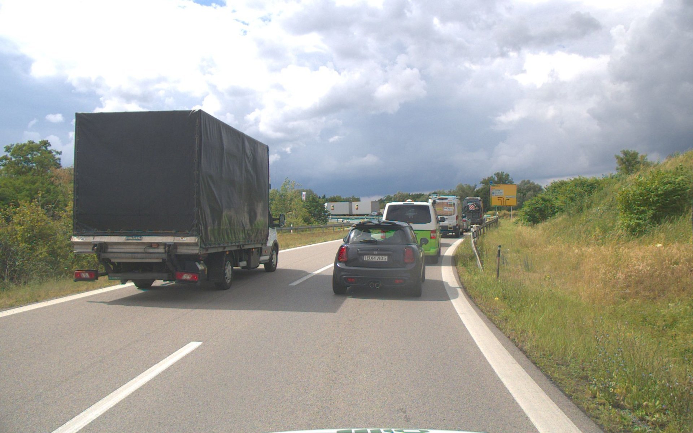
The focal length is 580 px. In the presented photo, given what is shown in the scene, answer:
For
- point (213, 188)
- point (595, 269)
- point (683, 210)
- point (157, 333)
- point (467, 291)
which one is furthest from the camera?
point (683, 210)

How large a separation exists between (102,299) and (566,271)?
11.3 meters

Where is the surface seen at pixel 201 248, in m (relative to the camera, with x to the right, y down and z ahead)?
(-2.57, 0.57, 9.95)

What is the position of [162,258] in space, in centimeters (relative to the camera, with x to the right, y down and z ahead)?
(-317, 73, 975)

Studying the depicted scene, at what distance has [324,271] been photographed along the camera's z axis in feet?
52.1

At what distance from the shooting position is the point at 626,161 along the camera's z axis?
72.7 metres

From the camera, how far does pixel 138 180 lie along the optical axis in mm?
9757

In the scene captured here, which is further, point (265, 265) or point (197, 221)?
point (265, 265)

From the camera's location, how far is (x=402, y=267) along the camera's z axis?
10929 millimetres

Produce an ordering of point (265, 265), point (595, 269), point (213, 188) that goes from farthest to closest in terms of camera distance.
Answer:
point (265, 265)
point (595, 269)
point (213, 188)

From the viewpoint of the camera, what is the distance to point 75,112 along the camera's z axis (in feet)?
32.5

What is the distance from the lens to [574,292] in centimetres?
1274

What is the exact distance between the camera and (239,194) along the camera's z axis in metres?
12.5

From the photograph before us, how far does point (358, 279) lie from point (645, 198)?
16.7m

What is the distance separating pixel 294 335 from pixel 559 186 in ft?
197

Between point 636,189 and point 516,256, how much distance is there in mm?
5934

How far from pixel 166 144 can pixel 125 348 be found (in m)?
4.06

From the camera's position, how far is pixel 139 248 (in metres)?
9.79

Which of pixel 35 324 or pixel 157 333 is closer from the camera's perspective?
pixel 157 333

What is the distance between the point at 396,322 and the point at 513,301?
2.81 meters

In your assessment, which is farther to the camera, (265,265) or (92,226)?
(265,265)

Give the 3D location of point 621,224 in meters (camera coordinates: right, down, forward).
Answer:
(11.32, 0.45, 24.51)

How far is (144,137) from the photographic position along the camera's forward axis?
9.84 m
